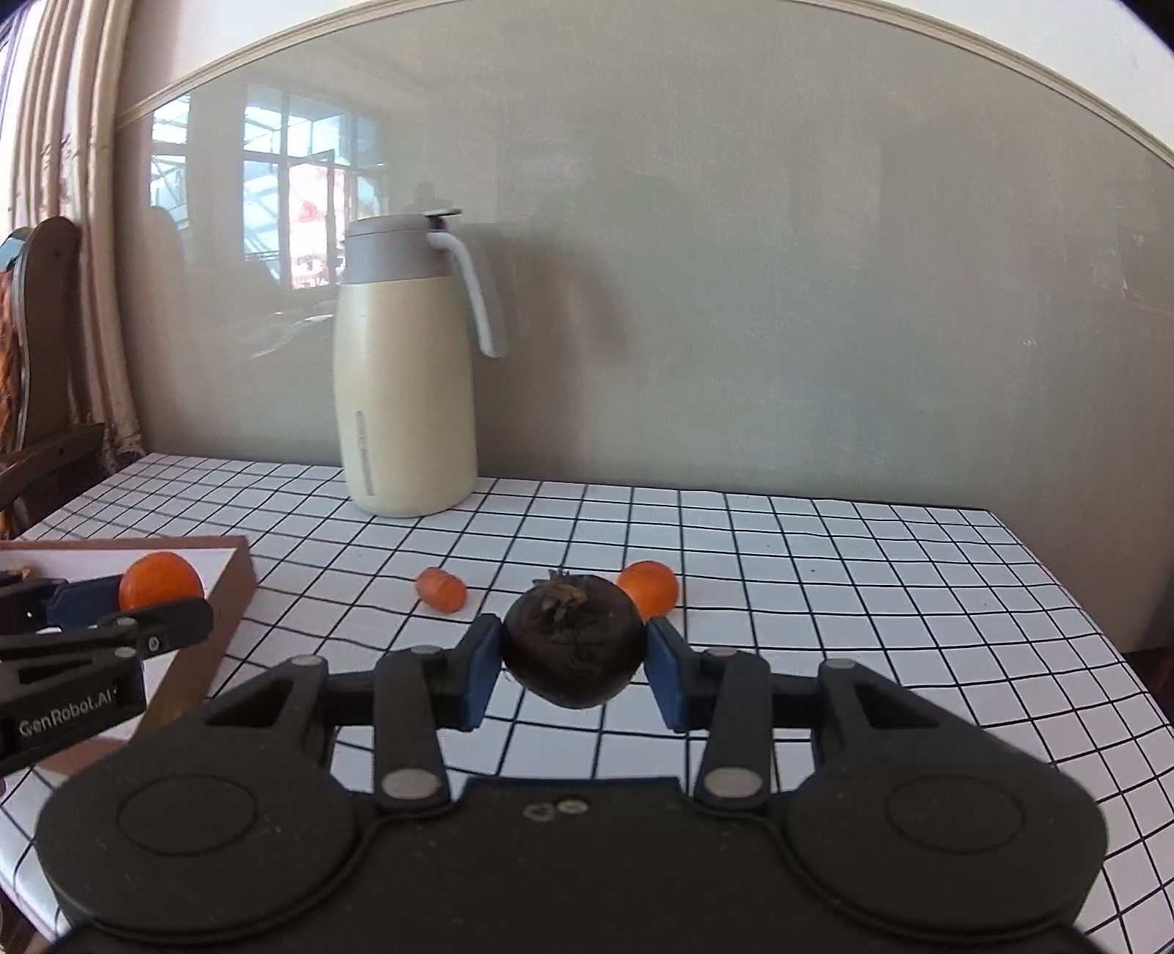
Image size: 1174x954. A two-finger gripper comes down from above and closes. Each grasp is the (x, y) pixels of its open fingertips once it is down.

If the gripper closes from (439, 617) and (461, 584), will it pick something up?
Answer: Yes

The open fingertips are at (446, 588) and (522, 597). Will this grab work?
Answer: No

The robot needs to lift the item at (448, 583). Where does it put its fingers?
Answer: [[405, 593], [480, 601]]

